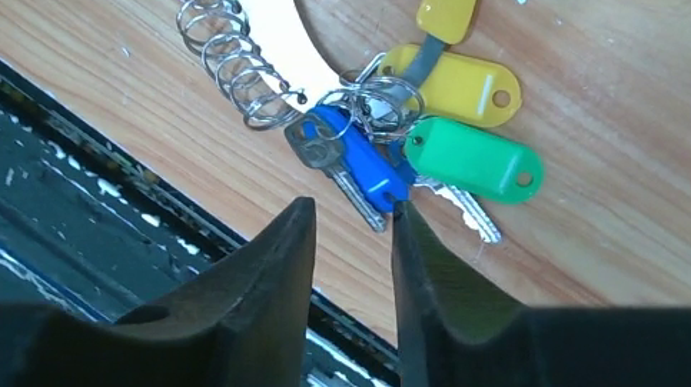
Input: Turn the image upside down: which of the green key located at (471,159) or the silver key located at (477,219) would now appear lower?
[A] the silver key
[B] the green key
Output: B
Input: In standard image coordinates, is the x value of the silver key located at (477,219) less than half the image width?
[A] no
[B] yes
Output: A
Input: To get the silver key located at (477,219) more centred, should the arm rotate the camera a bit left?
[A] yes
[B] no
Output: B
